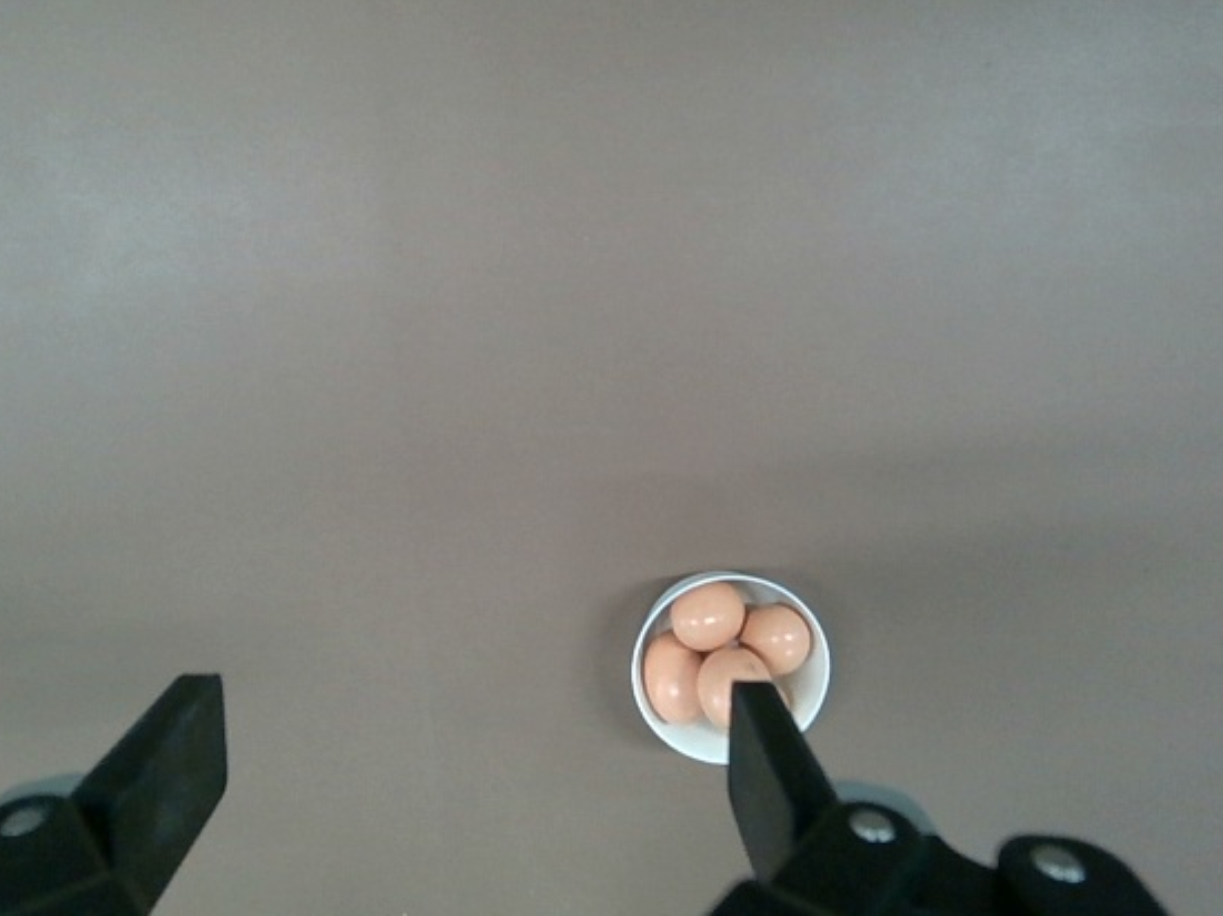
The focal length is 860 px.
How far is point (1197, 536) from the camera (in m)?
0.547
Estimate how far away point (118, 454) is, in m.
0.550
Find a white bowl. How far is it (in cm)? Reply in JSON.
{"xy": [697, 739], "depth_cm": 51.7}
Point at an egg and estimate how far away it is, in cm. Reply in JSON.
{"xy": [706, 616], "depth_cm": 50.3}
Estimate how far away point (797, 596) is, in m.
0.553
